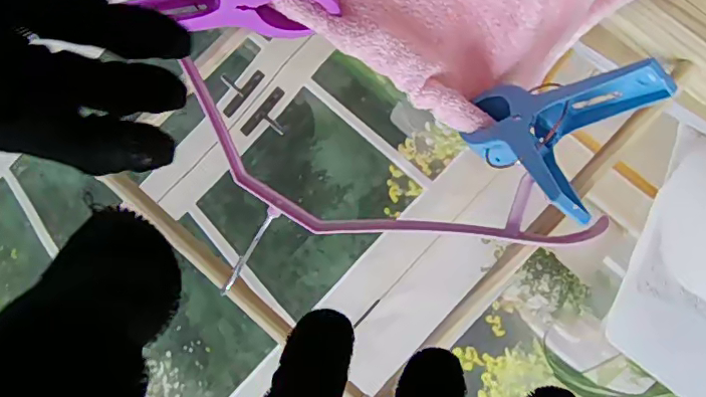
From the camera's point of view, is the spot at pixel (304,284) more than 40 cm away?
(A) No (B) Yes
(B)
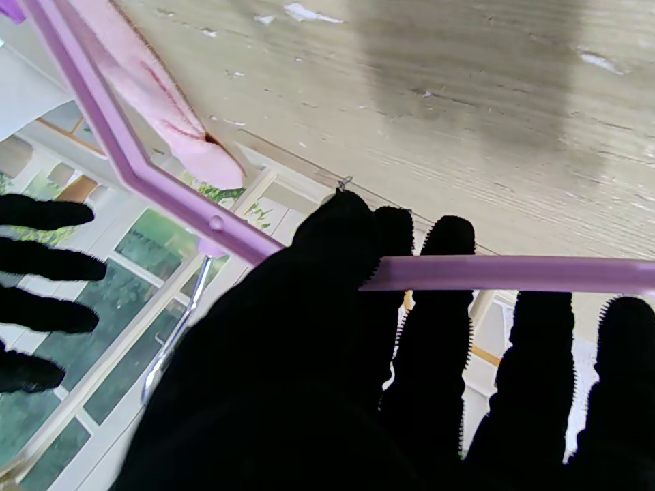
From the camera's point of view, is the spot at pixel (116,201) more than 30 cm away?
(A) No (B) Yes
(B)
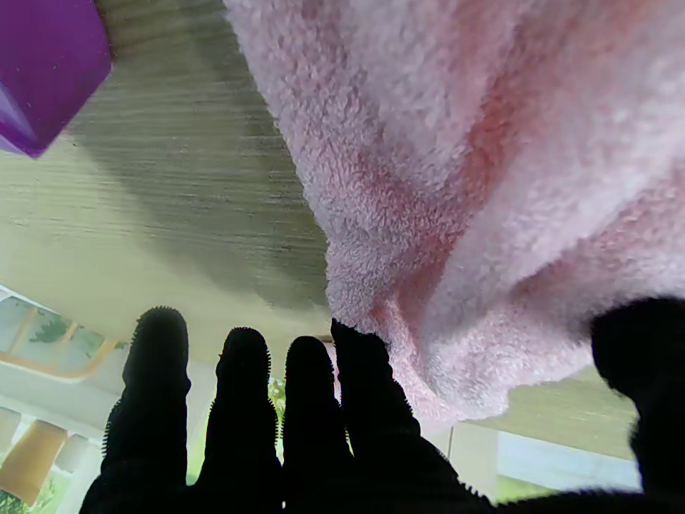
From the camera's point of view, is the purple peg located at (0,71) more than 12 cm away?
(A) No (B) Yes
(A)
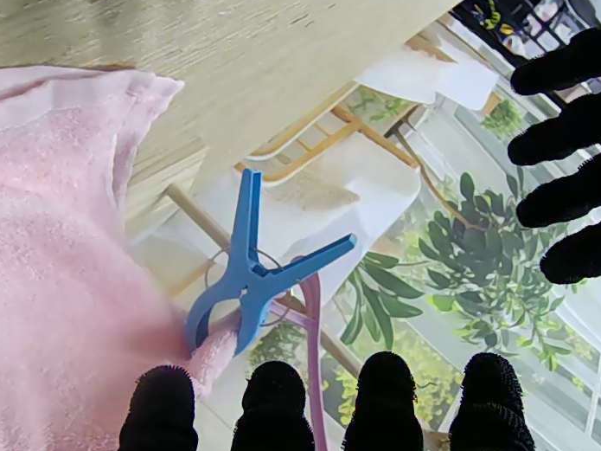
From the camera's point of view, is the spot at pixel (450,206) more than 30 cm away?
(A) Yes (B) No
(A)
